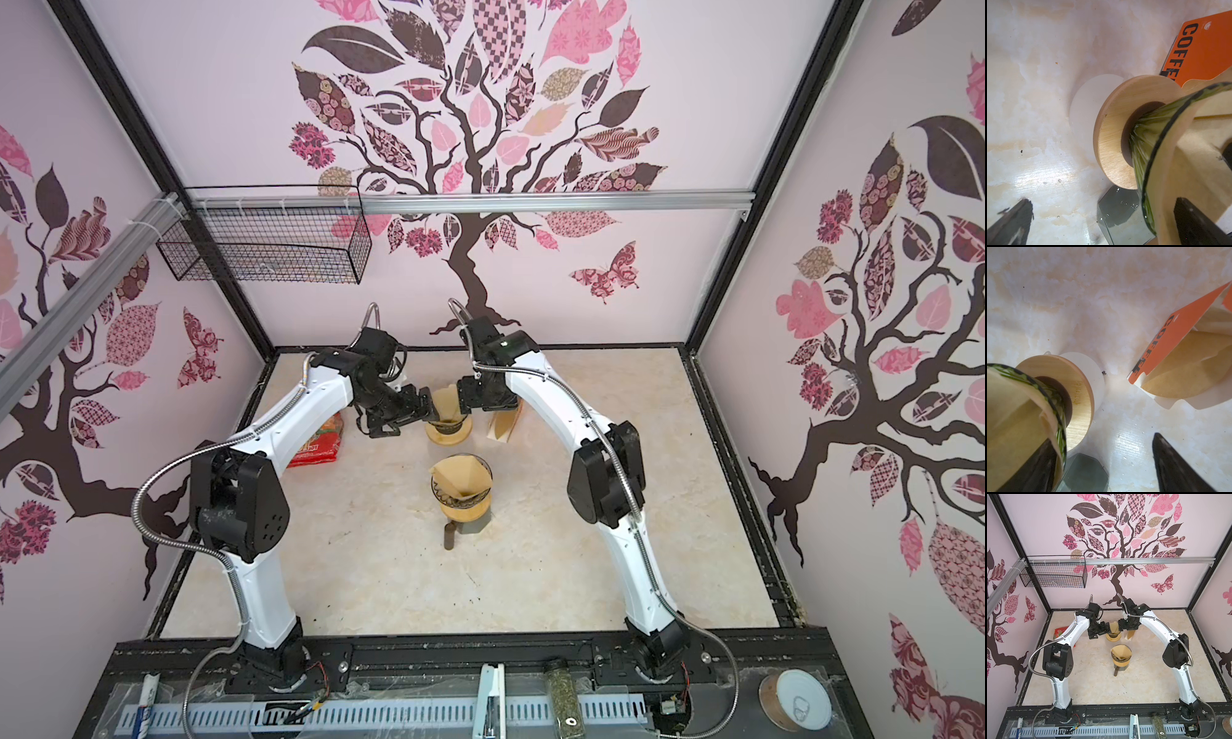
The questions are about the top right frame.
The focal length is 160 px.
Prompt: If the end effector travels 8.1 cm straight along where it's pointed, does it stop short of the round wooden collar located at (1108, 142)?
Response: Nope.

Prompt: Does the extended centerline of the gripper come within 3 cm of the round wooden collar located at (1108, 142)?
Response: Yep.

